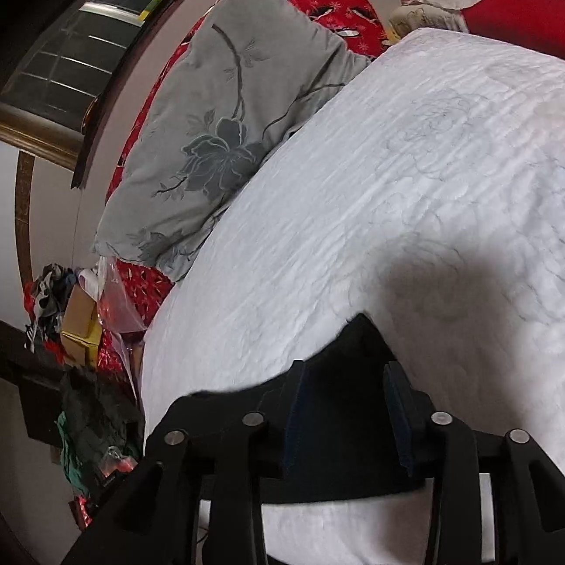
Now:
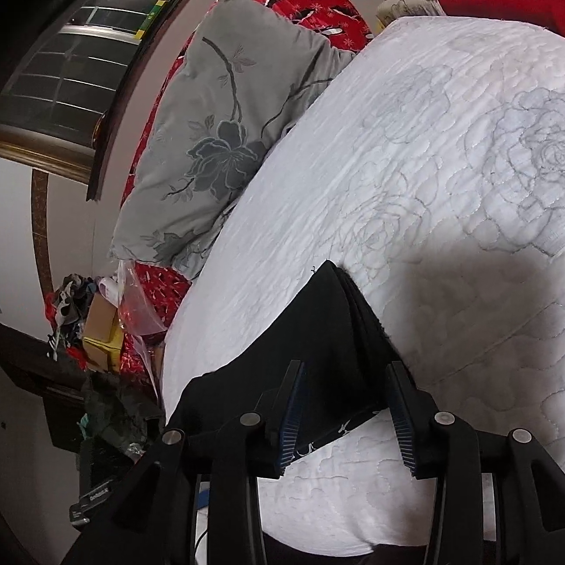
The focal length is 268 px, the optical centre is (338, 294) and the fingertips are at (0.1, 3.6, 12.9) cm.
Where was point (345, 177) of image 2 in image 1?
[367, 206]
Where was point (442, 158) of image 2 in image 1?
[483, 208]
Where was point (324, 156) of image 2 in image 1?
[340, 173]
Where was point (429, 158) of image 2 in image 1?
[469, 204]
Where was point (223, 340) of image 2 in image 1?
[216, 358]
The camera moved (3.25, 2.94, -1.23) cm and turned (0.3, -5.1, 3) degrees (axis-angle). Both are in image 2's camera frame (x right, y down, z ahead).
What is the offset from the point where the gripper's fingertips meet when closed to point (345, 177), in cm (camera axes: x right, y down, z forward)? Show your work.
Match in image 1: (367, 206)
Lens distortion: small
Without the rotation = (367, 206) rotated by (-0.3, 5.1, -3) degrees = (387, 204)
Disparity in x = 387 − 345 = 42 px
Pixels from centre = 387 − 338 = 49 px
Depth = (focal length × move right − pixels from centre × move ahead) ÷ disparity = (268 × 3.25 − 49 × (-1.23)) ÷ 42 = (871 − (-60.27)) ÷ 42 = 931.27 ÷ 42 = 22.2 cm
Right of the camera ≈ 0.6 cm
Down from the camera ≈ -10.4 cm
From the fingertips = (right, down, depth) − fingertips = (0.6, -10.4, 22.2) − (0.1, 3.6, 12.9) = (0.5, -14.0, 9.3) cm
Would the fingertips close on that exact spot? no
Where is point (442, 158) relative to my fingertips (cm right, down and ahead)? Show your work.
Match in image 1: (483, 208)
Lens distortion: too large to triangulate
Depth by eye ≈ 14.4 cm
Right of the camera ≈ 6.6 cm
Down from the camera ≈ -8.6 cm
From the fingertips = (right, down, depth) − fingertips = (6.6, -8.6, 14.4) − (0.1, 3.6, 12.9) = (6.5, -12.2, 1.5) cm
Would the fingertips close on that exact spot? no
